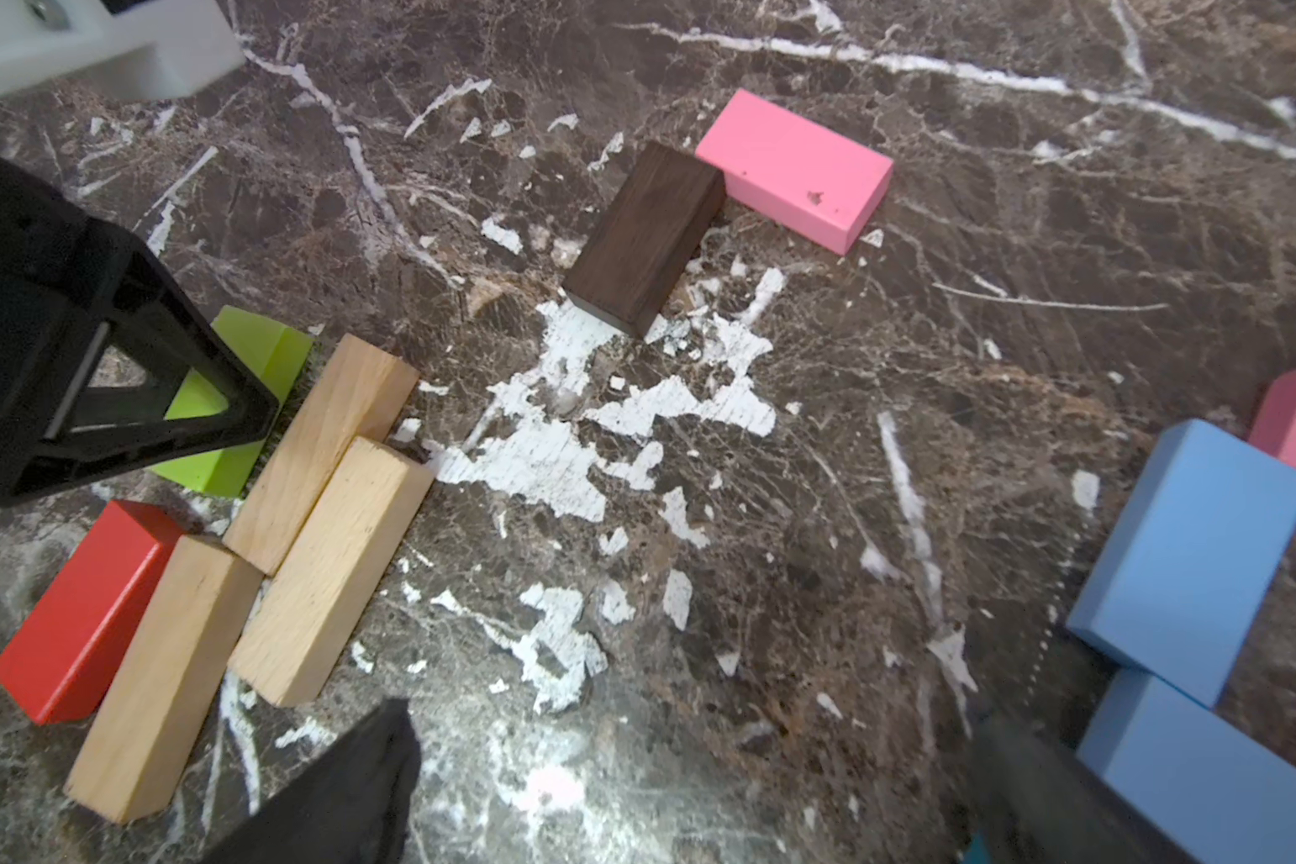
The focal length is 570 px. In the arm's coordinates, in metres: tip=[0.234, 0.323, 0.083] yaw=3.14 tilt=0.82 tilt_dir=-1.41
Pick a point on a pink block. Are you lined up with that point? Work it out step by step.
Pink block: at (805, 175)
Going straight down, the gripper lands at: (733, 690)
Error right in the picture ≈ 0.029 m
Error up in the picture ≈ 0.146 m
Picture right, in the arm's axes = (cos(yaw), sin(yaw)) = (cos(3.14), sin(3.14)) = (-1.000, 0.002)
Picture up, in the arm's axes = (-sin(yaw), cos(yaw)) = (-0.002, -1.000)
Move = error right × picture right + error up × picture up = 0.029 × (-1.000, 0.002) + 0.146 × (-0.002, -1.000) = (-0.029, -0.146) m
New position = tip + move = (0.234, 0.323) + (-0.029, -0.146) = (0.205, 0.177) m
Distance to move = √((-0.029)² + (-0.146)²) = 0.149 m
Lined up (within 0.02 m)? 0.149 ≥ 0.02, so no
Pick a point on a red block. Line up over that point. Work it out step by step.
Red block: at (65, 651)
Going straight down, the gripper lands at: (733, 690)
Error right in the picture ≈ -0.215 m
Error up in the picture ≈ 0.007 m
Picture right, in the arm's axes = (cos(yaw), sin(yaw)) = (cos(3.14), sin(3.14)) = (-1.000, 0.002)
Picture up, in the arm's axes = (-sin(yaw), cos(yaw)) = (-0.002, -1.000)
Move = error right × picture right + error up × picture up = -0.215 × (-1.000, 0.002) + 0.007 × (-0.002, -1.000) = (0.215, -0.007) m
New position = tip + move = (0.234, 0.323) + (0.215, -0.007) = (0.449, 0.316) m
Distance to move = √(0.215² + (-0.007)²) = 0.215 m
Lined up before the move (within 0.02 m)? 0.215 ≥ 0.02, so no
